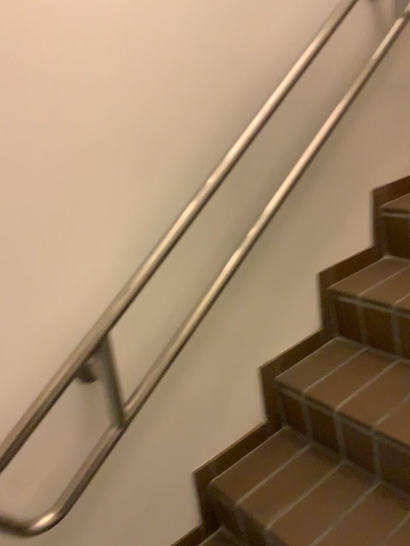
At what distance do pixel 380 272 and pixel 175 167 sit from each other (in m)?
0.81

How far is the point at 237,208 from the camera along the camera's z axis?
120 centimetres

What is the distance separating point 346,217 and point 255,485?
83cm

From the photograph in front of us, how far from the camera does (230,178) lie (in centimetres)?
118

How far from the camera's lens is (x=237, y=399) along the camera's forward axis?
4.45ft

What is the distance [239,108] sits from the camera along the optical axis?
1.15m

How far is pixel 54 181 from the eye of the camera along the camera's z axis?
35.2 inches

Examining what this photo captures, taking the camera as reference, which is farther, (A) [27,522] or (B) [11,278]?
(A) [27,522]

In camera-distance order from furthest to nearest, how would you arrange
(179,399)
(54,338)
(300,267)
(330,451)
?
(300,267), (330,451), (179,399), (54,338)

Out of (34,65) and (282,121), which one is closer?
(34,65)

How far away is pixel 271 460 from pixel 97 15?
1154mm

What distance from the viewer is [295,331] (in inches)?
58.0

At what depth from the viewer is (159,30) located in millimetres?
969

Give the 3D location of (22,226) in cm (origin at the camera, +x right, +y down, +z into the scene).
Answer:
(-33, -8, 87)

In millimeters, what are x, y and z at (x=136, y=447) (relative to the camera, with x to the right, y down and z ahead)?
(-161, 411, 1151)

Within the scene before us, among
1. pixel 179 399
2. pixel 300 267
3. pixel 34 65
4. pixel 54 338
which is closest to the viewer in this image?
pixel 34 65

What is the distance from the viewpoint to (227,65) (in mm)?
1099

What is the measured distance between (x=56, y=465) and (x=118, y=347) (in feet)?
0.89

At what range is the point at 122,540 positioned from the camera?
1.18 meters

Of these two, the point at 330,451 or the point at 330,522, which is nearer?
the point at 330,522

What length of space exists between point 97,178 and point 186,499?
874 mm

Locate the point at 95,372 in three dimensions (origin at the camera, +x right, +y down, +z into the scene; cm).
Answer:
(-23, 21, 102)

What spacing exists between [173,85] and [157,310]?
0.49 metres
